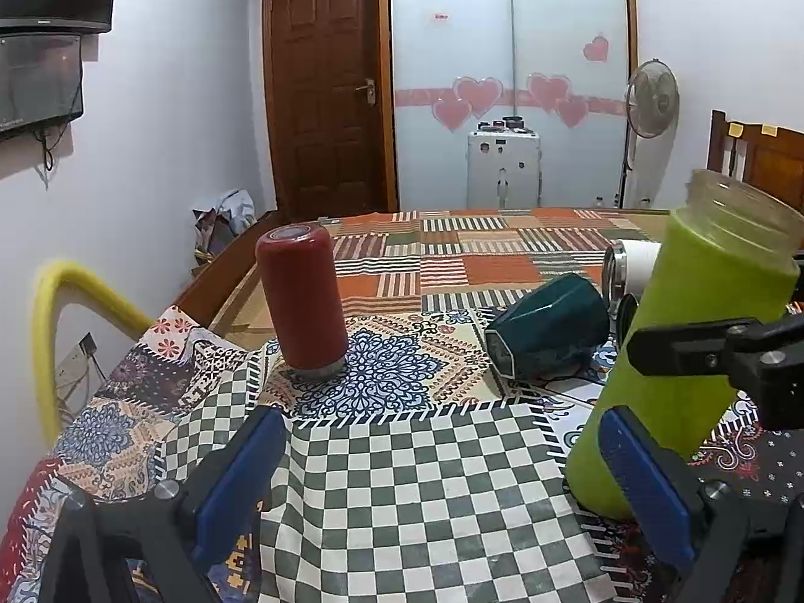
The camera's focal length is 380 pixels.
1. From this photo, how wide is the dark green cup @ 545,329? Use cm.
About 6.4 centimetres
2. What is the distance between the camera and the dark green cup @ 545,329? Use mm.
About 276 millimetres
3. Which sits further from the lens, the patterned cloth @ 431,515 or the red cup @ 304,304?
The red cup
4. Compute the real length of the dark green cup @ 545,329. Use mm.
About 102 millimetres
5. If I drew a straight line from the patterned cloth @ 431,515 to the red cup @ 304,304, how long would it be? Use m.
About 0.173 metres
